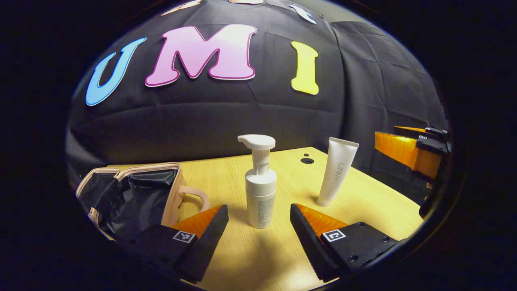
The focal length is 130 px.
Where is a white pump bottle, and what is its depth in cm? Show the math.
Position in the image: (261, 176)
Opposite edges: (246, 182), (276, 178)
Size in the image = √((276 - 246)² + (182 - 178)²) = 30 px
Real size ≈ 3.7 cm
Distance from the camera = focal length × real size / size in the image = 130 × 3.7 / 30 = 16.0 cm
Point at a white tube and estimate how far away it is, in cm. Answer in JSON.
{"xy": [341, 148], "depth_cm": 19.7}
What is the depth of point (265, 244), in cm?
16.3
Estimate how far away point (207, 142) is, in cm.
44.5
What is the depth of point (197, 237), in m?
0.066
